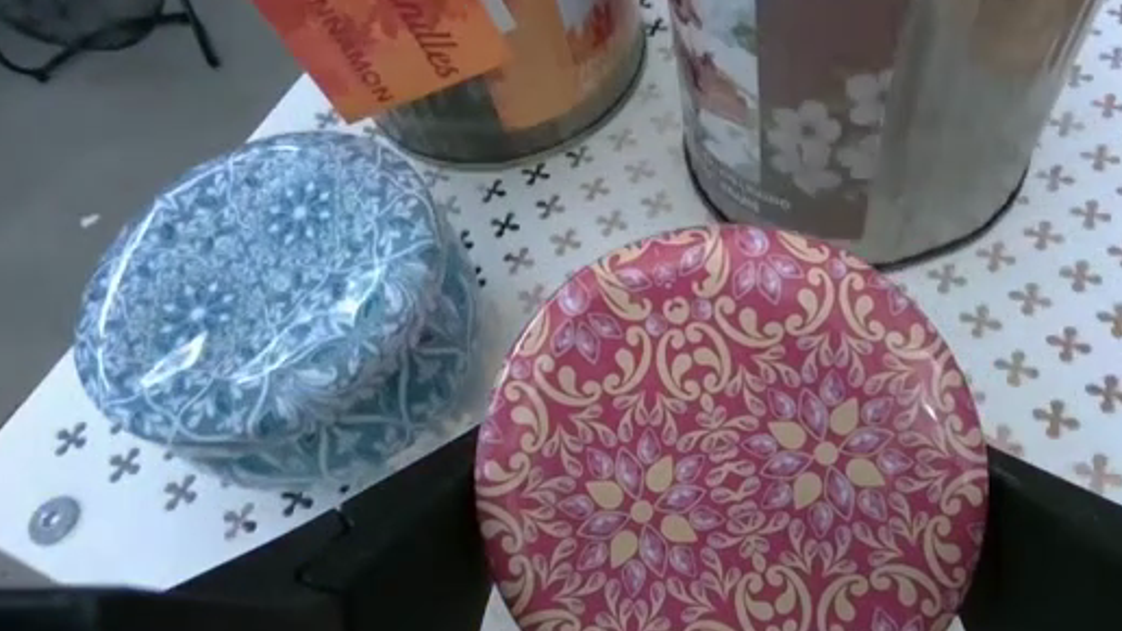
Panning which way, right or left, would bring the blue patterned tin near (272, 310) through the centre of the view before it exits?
left
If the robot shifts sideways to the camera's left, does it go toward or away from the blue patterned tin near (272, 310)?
toward
